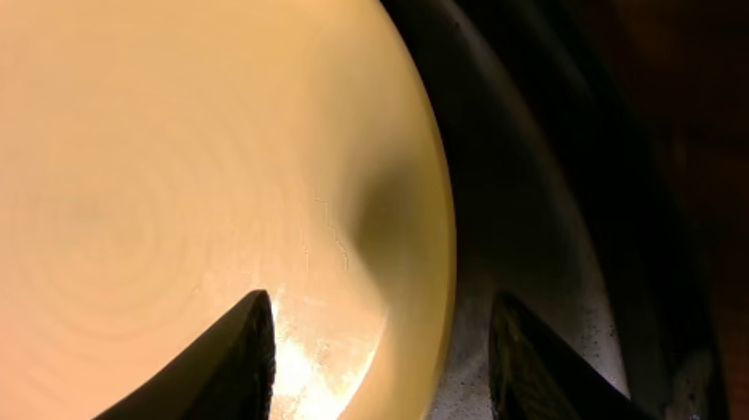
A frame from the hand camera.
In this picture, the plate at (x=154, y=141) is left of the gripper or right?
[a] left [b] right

[a]

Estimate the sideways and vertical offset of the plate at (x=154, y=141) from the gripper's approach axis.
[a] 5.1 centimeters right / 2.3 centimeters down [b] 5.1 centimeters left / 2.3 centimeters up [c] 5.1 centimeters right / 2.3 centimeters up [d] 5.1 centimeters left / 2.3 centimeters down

[b]

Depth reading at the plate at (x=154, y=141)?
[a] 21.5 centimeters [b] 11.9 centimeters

[b]

